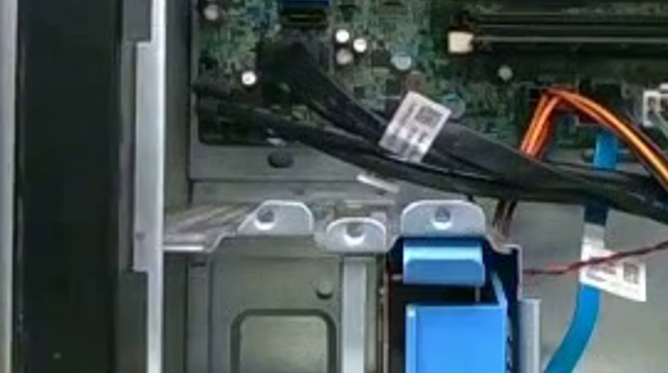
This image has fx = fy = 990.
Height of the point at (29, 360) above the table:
6.8 inches
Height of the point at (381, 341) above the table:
5.7 inches
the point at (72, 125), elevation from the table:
6.9 inches
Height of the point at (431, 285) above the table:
5.9 inches
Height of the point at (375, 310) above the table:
5.7 inches
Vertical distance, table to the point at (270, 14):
0.7 inches
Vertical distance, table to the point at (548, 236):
2.1 inches
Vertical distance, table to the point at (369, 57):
0.6 inches
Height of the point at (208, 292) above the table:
0.0 inches
